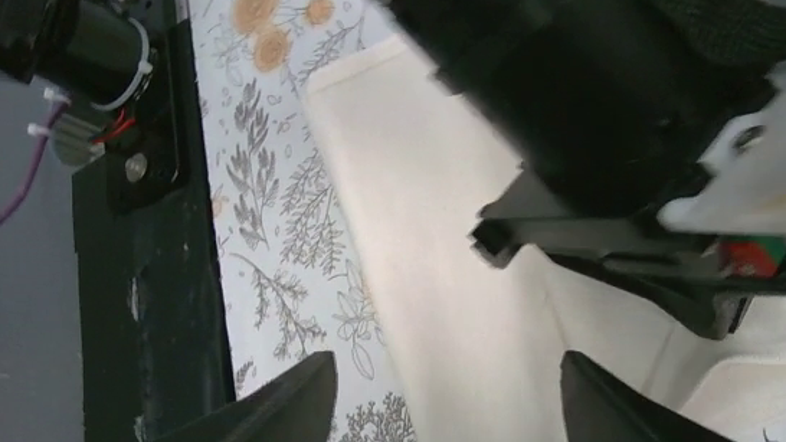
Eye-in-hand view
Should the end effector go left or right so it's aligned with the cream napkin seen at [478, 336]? Right
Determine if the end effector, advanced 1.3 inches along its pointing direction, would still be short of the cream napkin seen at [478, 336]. Yes
